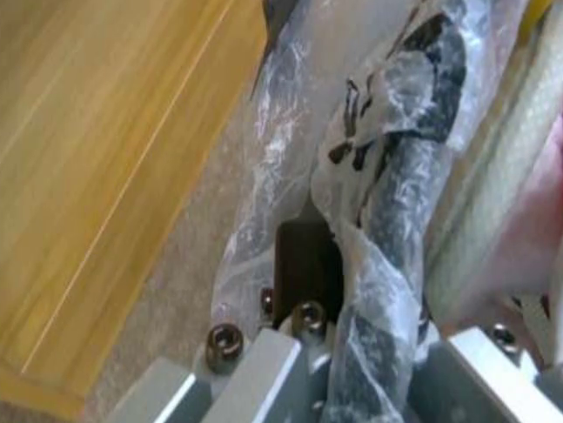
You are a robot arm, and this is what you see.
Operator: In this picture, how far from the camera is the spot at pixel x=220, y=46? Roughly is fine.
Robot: 0.44 meters
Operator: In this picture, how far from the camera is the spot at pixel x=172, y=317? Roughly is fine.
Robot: 0.41 meters
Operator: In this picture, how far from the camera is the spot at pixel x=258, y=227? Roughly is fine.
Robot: 0.15 meters
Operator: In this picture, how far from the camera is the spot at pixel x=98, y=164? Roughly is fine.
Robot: 0.37 meters
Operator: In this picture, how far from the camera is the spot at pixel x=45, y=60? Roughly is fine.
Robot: 0.42 meters
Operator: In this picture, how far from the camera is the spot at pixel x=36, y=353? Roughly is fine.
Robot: 0.32 meters
